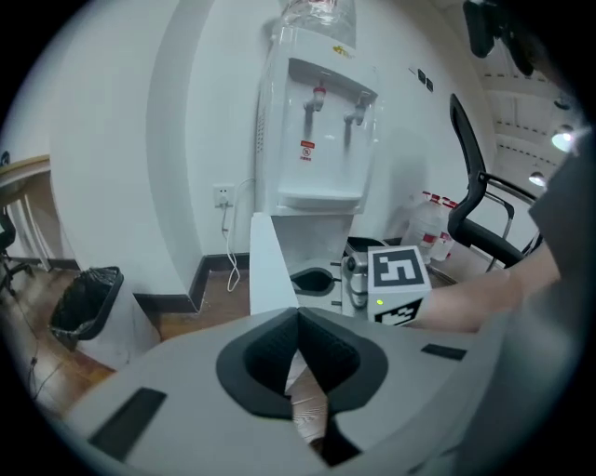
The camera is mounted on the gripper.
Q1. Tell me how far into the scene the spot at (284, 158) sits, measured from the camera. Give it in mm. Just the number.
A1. 283

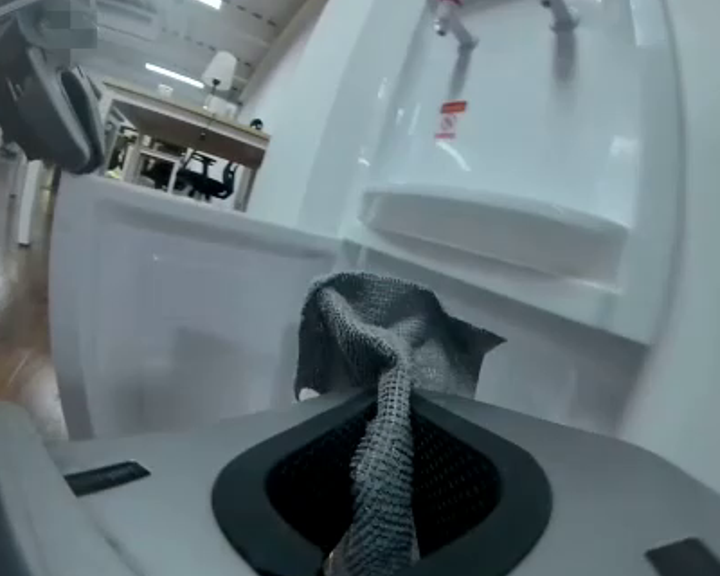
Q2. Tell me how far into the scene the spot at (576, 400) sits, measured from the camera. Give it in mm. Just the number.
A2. 151

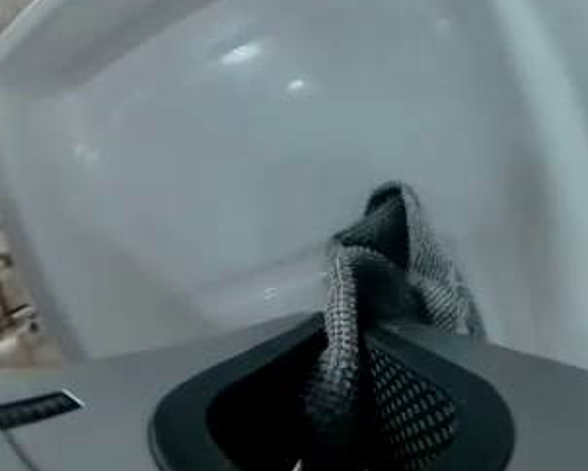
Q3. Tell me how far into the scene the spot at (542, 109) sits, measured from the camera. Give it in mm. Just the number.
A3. 79

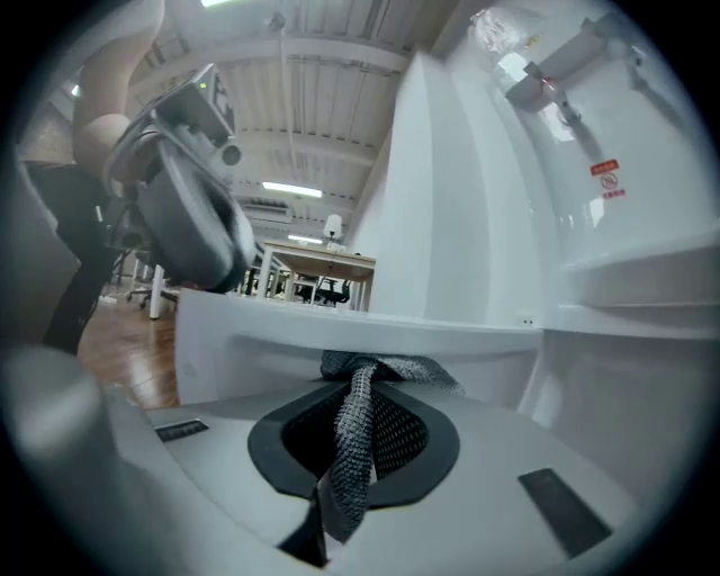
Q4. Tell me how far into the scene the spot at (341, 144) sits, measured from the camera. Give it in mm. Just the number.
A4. 2416

